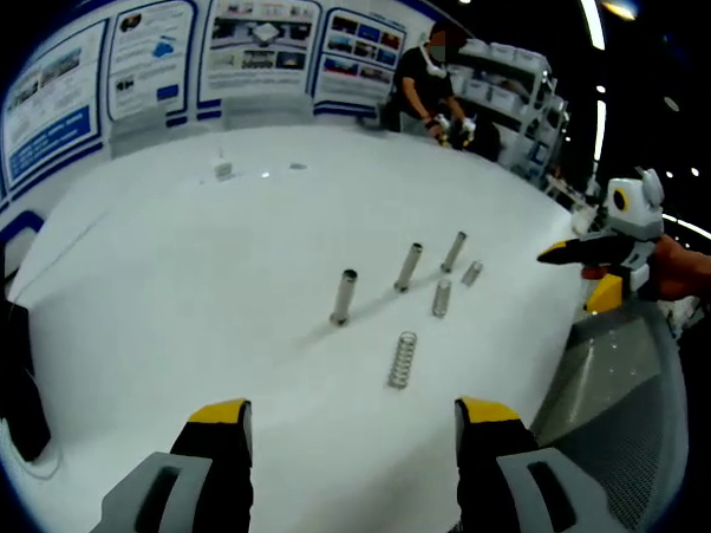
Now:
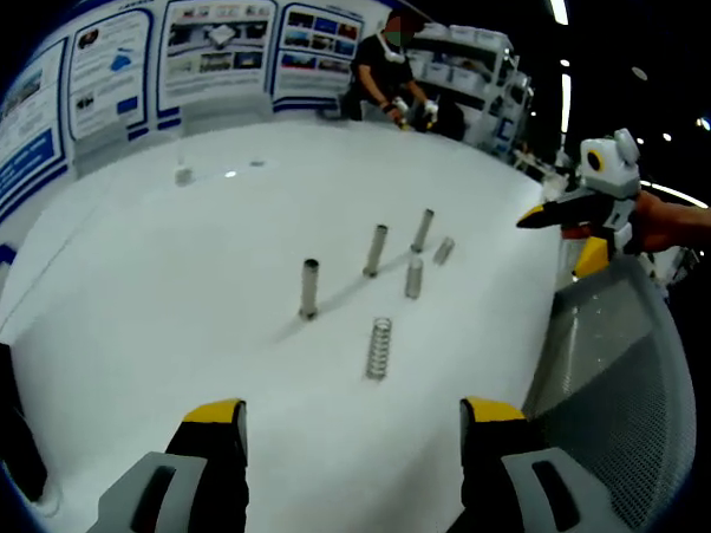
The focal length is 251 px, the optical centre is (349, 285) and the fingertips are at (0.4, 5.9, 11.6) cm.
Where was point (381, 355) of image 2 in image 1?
[404, 367]
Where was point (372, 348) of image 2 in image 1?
[396, 359]
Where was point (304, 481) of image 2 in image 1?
[313, 480]
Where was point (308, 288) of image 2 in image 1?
[343, 296]
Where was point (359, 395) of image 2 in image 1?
[379, 403]
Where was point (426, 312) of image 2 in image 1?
[451, 330]
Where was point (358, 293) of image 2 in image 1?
[388, 306]
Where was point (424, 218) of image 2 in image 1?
[457, 240]
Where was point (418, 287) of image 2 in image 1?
[445, 306]
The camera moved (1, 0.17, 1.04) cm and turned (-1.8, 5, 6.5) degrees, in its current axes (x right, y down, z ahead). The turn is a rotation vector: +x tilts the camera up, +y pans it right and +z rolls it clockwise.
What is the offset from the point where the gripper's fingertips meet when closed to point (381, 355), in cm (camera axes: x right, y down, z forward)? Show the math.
Match in image 1: (404, 367)
Lens distortion: small
With the camera's turn undone = (404, 367) rotated by (1.8, -5, -6.5) degrees = (389, 352)
Parallax in x = 389 - 381 = 8 px, too small to triangulate
Depth: about 19.7 cm
Right of the camera: about 2.6 cm
Down from the camera: about 5.7 cm
From the fingertips = (right, down, depth) - fingertips = (2.6, 5.7, 19.7) - (0.4, 5.9, 11.6) = (2.2, -0.2, 8.1) cm
Is that point where the fingertips would close? no
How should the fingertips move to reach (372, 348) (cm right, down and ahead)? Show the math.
Match in image 1: (396, 359)
Lens distortion: small
With the camera's turn undone = (396, 359) rotated by (1.8, -5, -6.5) degrees = (381, 345)
Parallax in x = 381 - 372 = 9 px, too small to triangulate
Depth: about 20.2 cm
Right of the camera = (x - centre x) * depth / focal length = (372 - 349) * 20.2 / 251 = 1.9 cm
Down from the camera = (y - centre y) * depth / focal length = (348 - 285) * 20.2 / 251 = 5.1 cm
From the fingertips = (right, down, depth) - fingertips = (1.9, 5.1, 20.2) - (0.4, 5.9, 11.6) = (1.5, -0.8, 8.6) cm
Is that point where the fingertips would close? no
